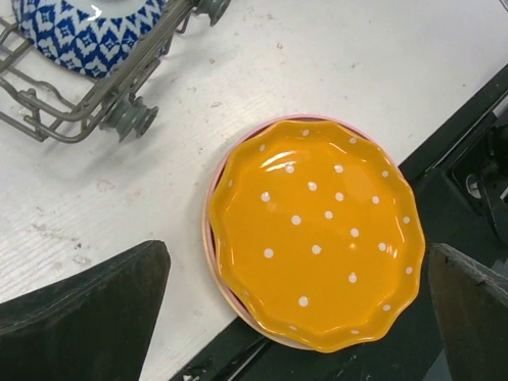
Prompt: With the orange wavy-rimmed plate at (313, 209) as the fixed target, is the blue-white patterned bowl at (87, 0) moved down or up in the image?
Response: down

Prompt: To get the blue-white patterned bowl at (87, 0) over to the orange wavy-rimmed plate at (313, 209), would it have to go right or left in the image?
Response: right

